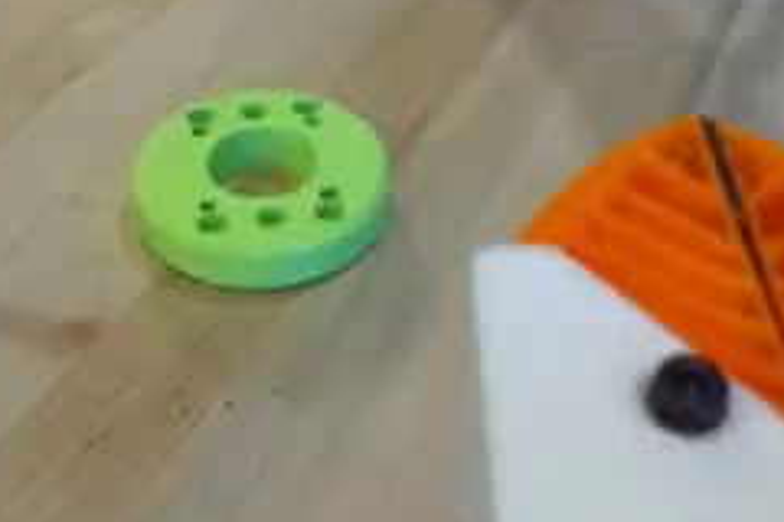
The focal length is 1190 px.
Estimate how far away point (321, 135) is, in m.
0.431
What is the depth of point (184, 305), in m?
0.388
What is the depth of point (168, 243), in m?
0.393
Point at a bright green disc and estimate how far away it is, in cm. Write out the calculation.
Location: (256, 177)
Edge pixels: (132, 189), (387, 189)
Apparent size = 387 - 132 = 255 px
Real size ~ 8.7 cm
Depth = focal length * real size / apparent size = 1190 * 8.7 / 255 = 40.6 cm
